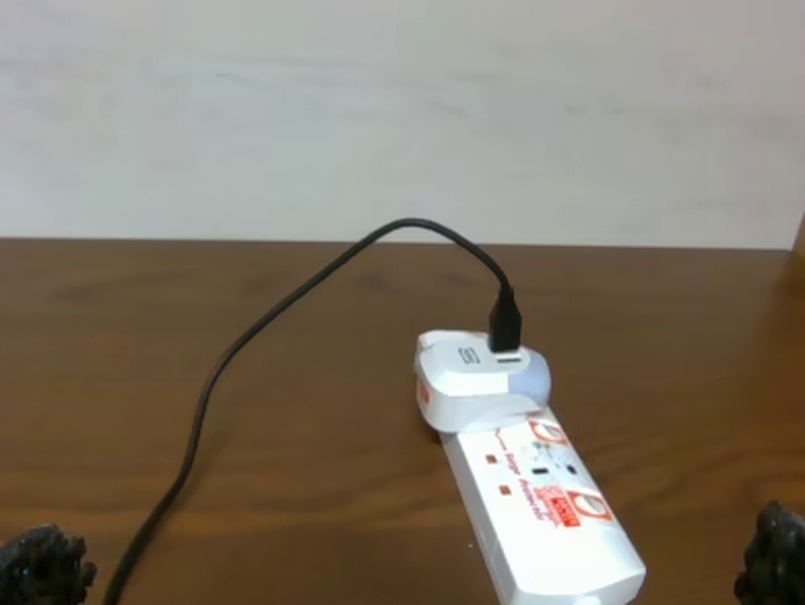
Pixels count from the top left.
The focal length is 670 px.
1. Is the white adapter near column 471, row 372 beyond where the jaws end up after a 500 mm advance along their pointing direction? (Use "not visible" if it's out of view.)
no
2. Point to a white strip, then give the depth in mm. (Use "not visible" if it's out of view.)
column 543, row 508, 312 mm
